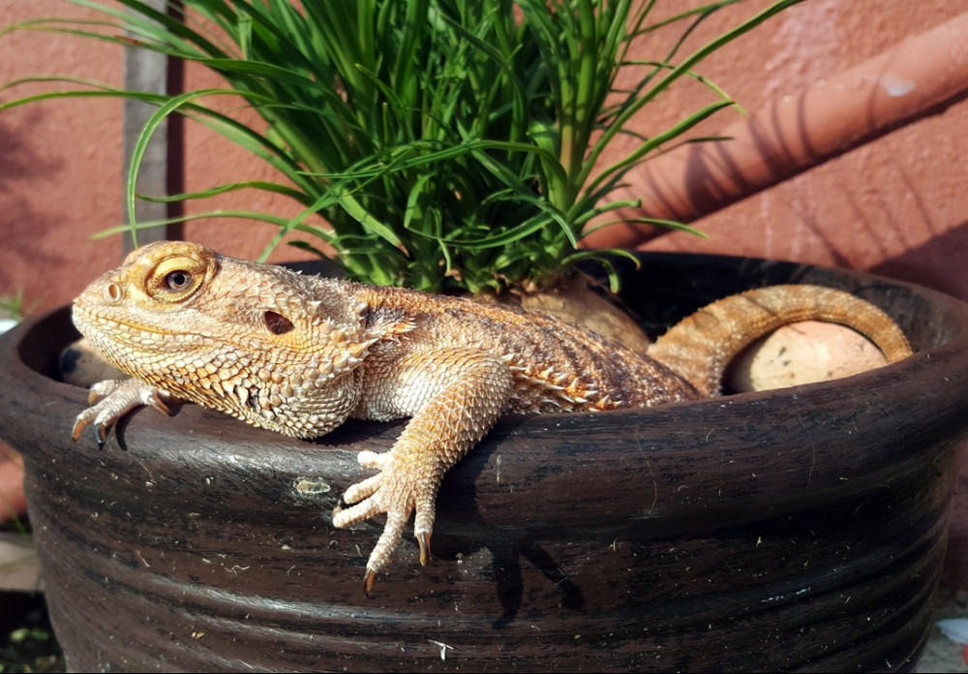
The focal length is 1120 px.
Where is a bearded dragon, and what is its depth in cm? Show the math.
Location: (398, 363)
Opposite edges: (78, 328), (909, 352)
Size in the image = √((909 - 78)² + (352 - 328)²) = 831 px
Actual size ≈ 16.5 cm
Distance = focal length · actual size / size in the image = 1120 · 16.5 / 831 = 22.2 cm
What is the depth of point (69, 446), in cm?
22.2
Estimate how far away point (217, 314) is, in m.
0.218
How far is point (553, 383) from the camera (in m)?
0.245
